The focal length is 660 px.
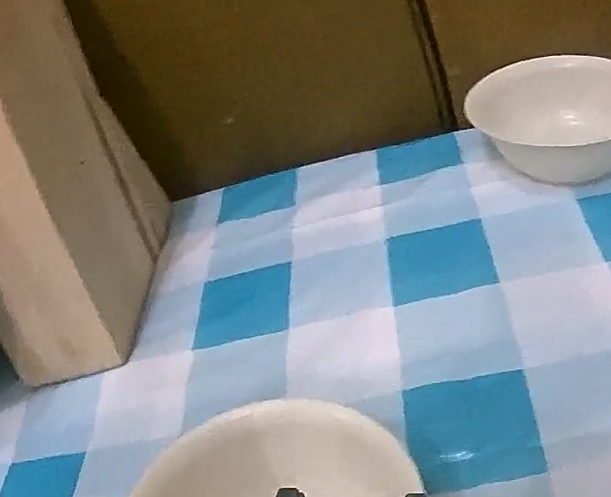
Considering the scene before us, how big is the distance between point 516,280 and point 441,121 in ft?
0.565

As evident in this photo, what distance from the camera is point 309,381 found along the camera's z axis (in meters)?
0.321

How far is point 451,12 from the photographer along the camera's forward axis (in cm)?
40.9

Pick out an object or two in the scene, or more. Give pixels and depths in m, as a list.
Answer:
- small white bowl [564, 118]: 0.407 m

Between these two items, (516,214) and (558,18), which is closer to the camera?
(516,214)

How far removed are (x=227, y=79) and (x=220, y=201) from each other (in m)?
0.087

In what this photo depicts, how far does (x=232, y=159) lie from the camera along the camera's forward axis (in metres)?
0.489

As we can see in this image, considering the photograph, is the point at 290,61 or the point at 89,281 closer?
the point at 89,281

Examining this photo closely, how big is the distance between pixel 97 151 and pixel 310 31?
0.155 metres

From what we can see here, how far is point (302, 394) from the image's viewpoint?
316 millimetres

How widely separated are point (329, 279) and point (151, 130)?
18.9 centimetres

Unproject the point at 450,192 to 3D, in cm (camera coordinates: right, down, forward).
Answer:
(8.7, -3.5, 40.4)

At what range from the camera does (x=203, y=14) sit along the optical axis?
1.384 feet

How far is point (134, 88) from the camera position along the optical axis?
456 millimetres

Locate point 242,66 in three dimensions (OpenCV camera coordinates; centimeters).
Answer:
(-4.3, -12.3, 44.5)

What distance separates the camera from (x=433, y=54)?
43.7 cm

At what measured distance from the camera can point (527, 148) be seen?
0.348 metres

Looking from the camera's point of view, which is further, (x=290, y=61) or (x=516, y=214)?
(x=290, y=61)
